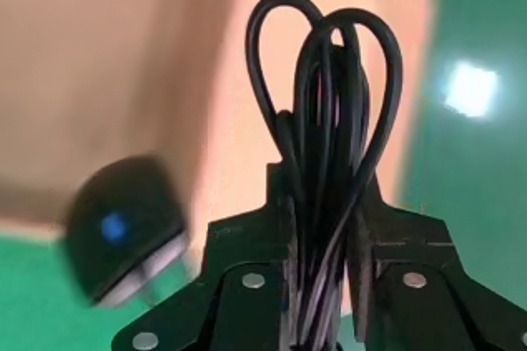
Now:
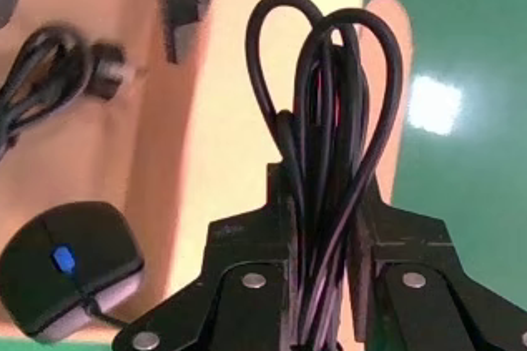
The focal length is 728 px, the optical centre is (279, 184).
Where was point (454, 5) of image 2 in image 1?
out of view
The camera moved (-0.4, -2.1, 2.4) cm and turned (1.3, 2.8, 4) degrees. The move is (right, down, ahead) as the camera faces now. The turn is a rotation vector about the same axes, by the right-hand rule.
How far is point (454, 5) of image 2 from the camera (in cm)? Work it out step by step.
Match in image 1: out of view, so can't triangulate
Depth by eye ≈ 62.6 cm
